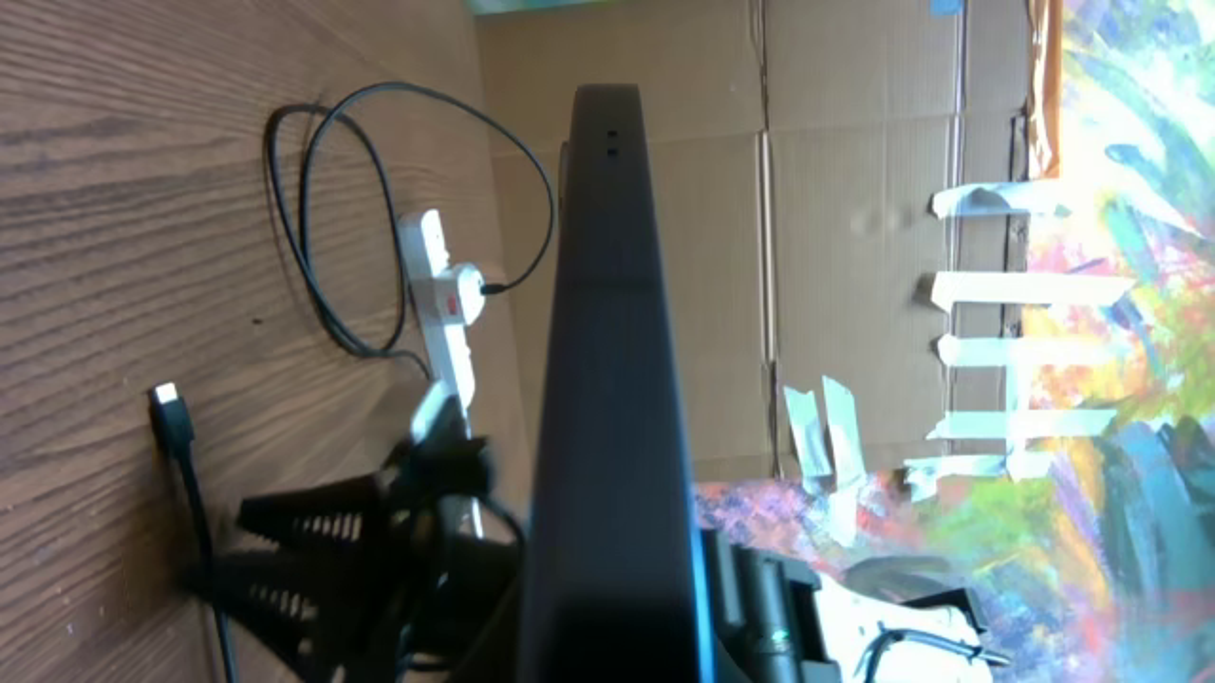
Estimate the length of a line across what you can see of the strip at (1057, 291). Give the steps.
Real span ≈ 33.2 cm
Opposite edges: (933, 291), (1126, 291)
Span in the image = 1126 - 933 = 193 px
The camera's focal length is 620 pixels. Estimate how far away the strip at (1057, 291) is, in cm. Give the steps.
Depth = focal length · real span / span in the image = 620 · 33.2 / 193 = 106.7 cm
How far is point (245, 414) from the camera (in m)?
0.32
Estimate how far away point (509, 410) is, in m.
0.97
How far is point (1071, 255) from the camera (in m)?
1.02
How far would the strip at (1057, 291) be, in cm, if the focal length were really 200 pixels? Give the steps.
Depth = focal length · real span / span in the image = 200 · 33.2 / 193 = 34.4 cm
